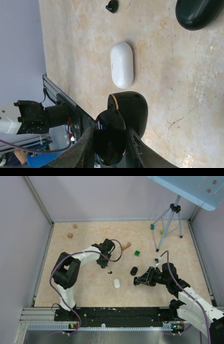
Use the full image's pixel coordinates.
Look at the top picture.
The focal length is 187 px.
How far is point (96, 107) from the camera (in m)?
0.41
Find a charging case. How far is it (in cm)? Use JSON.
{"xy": [132, 110], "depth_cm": 13.9}
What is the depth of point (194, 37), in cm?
18.5
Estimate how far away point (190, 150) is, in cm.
21.7
